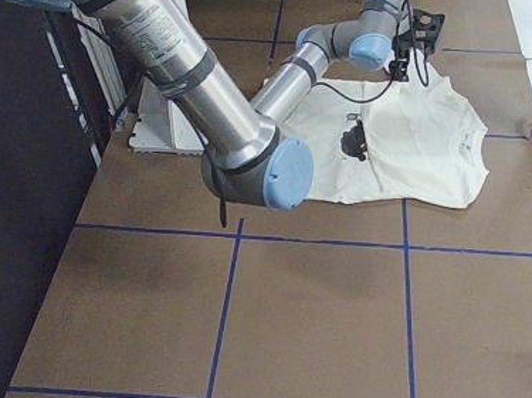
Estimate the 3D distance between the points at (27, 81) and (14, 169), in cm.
18.6
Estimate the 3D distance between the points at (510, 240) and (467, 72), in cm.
64.9
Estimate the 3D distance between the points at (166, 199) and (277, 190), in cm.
61.1
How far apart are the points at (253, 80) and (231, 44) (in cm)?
19.8
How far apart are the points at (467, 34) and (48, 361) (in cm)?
158.6
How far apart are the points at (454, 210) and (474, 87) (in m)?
0.504
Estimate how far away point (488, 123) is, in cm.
148.8
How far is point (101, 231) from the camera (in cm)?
125.9
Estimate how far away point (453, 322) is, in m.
1.124
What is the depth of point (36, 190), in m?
1.160
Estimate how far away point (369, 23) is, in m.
1.002
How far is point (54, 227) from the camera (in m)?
1.248
